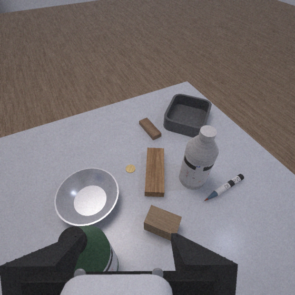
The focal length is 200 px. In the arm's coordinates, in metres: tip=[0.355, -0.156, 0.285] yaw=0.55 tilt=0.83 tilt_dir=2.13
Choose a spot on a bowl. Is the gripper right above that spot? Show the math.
Bowl: pixel (86, 196)
Spot straight below the gripper: (138, 281)
Offset right in the picture ≈ -0.122 m
Offset up in the picture ≈ 0.161 m
Picture right, in the arm's axes = (cos(yaw), sin(yaw)) = (cos(0.55), sin(0.55)) = (0.853, 0.523)
Picture up, in the arm's axes = (-sin(yaw), cos(yaw)) = (-0.523, 0.853)
Move = offset right × picture right + offset up × picture up = -0.122 × (0.853, 0.523) + 0.161 × (-0.523, 0.853) = (-0.188, 0.074) m
New position = tip + move = (0.355, -0.156) + (-0.188, 0.074) = (0.167, -0.082) m
Distance to move = √((-0.188)² + 0.074²) = 0.202 m
Lined up (within 0.02 m)? 0.202 ≥ 0.02, so no
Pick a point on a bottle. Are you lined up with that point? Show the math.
Bottle: pixel (93, 250)
Spot straight below the gripper: (138, 281)
Offset right in the picture ≈ -0.053 m
Offset up in the picture ≈ 0.019 m
Picture right, in the arm's axes = (cos(yaw), sin(yaw)) = (cos(0.55), sin(0.55)) = (0.853, 0.523)
Picture up, in the arm's axes = (-sin(yaw), cos(yaw)) = (-0.523, 0.853)
Move = offset right × picture right + offset up × picture up = -0.053 × (0.853, 0.523) + 0.019 × (-0.523, 0.853) = (-0.055, -0.012) m
New position = tip + move = (0.355, -0.156) + (-0.055, -0.012) = (0.300, -0.168) m
Distance to move = √((-0.055)² + (-0.012)²) = 0.056 m
Lined up (within 0.02 m)? 0.056 ≥ 0.02, so no
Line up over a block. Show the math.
Block: pixel (161, 222)
Spot straight below the gripper: (138, 281)
Offset right in the picture ≈ 0.044 m
Offset up in the picture ≈ 0.089 m
Picture right, in the arm's axes = (cos(yaw), sin(yaw)) = (cos(0.55), sin(0.55)) = (0.853, 0.523)
Picture up, in the arm's axes = (-sin(yaw), cos(yaw)) = (-0.523, 0.853)
Move = offset right × picture right + offset up × picture up = 0.044 × (0.853, 0.523) + 0.089 × (-0.523, 0.853) = (-0.009, 0.099) m
New position = tip + move = (0.355, -0.156) + (-0.009, 0.099) = (0.346, -0.057) m
Distance to move = √((-0.009)² + 0.099²) = 0.099 m
Lined up already (within 0.02 m)? 0.099 ≥ 0.02, so no
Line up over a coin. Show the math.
Coin: pixel (130, 169)
Spot straight below the gripper: (138, 281)
Offset right in the picture ≈ -0.026 m
Offset up in the picture ≈ 0.237 m
Picture right, in the arm's axes = (cos(yaw), sin(yaw)) = (cos(0.55), sin(0.55)) = (0.853, 0.523)
Picture up, in the arm's axes = (-sin(yaw), cos(yaw)) = (-0.523, 0.853)
Move = offset right × picture right + offset up × picture up = -0.026 × (0.853, 0.523) + 0.237 × (-0.523, 0.853) = (-0.146, 0.189) m
New position = tip + move = (0.355, -0.156) + (-0.146, 0.189) = (0.209, 0.033) m
Distance to move = √((-0.146)² + 0.189²) = 0.239 m
Lined up already (within 0.02 m)? 0.239 ≥ 0.02, so no
